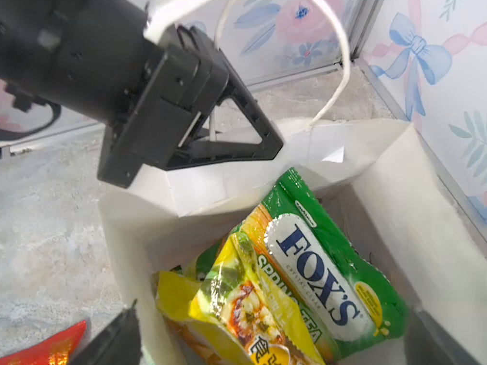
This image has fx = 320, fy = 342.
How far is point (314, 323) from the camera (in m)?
0.241
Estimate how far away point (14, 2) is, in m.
0.123
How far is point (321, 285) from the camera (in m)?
0.236
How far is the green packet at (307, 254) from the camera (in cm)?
22.2
